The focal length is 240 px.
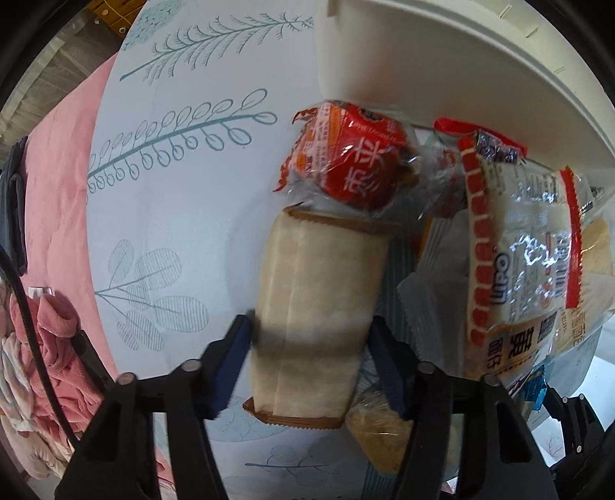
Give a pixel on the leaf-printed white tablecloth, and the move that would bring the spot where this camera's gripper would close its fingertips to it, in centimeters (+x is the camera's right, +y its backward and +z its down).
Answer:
(184, 200), offset (-6.8, 1.3, -6.9)

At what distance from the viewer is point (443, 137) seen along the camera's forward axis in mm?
105

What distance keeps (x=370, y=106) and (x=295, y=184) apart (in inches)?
2.01

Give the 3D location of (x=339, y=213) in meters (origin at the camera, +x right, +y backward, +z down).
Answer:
(0.014, -0.098, -0.020)

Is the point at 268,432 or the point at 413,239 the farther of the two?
the point at 268,432

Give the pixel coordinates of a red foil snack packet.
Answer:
[353, 161]

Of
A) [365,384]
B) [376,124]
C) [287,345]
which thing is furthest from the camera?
[365,384]

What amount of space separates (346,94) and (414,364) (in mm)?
115

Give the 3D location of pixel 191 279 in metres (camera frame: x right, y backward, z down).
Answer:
(-0.064, -0.122, 0.010)

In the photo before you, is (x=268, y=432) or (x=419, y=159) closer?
(x=419, y=159)

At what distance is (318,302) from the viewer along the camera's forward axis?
0.342ft

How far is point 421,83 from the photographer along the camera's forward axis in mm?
62

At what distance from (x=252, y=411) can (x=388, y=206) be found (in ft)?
0.43

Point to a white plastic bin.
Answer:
(423, 57)

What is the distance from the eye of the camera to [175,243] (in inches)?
4.73

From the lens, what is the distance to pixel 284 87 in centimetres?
10.9

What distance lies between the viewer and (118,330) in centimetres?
12.7

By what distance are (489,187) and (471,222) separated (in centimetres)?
1.4

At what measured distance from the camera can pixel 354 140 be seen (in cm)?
8.1

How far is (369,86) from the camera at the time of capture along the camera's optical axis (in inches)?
2.86
